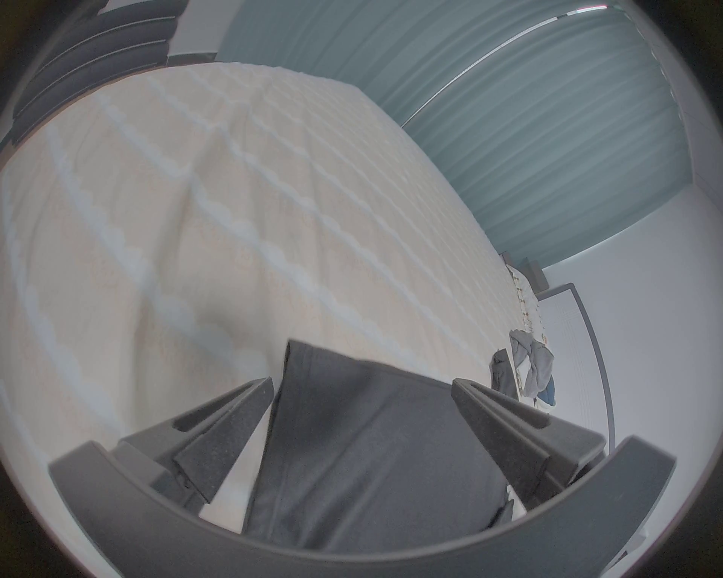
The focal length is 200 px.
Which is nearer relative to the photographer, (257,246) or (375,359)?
(257,246)

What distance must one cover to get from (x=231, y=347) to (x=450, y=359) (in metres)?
0.273

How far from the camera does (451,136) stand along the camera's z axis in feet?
3.143

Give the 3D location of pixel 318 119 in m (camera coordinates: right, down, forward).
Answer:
(-0.081, -0.328, 0.298)

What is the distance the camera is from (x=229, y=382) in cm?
9.8

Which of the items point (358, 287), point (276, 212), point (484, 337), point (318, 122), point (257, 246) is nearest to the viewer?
point (257, 246)

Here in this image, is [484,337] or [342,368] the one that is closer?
[342,368]

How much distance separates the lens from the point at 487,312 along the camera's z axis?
1.542 feet

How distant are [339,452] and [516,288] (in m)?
1.513

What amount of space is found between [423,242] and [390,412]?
0.953 feet

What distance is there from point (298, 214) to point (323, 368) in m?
0.144

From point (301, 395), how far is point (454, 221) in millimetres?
655

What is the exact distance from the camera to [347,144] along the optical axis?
320 mm

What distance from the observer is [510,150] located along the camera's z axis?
0.889 m

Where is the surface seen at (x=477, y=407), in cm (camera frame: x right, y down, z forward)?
(5.0, 5.1, 6.8)

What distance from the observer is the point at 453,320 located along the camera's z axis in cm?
31.2

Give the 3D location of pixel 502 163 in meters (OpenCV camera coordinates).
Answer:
(0.934, -0.831, 0.968)

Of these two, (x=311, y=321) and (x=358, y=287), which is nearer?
(x=311, y=321)

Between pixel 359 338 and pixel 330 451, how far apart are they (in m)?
0.096

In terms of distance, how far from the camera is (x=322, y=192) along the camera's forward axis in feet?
0.721

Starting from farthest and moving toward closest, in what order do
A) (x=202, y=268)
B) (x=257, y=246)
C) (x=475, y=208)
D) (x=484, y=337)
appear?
(x=475, y=208)
(x=484, y=337)
(x=257, y=246)
(x=202, y=268)

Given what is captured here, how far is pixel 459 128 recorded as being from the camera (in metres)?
0.907

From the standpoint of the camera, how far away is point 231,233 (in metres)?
0.132
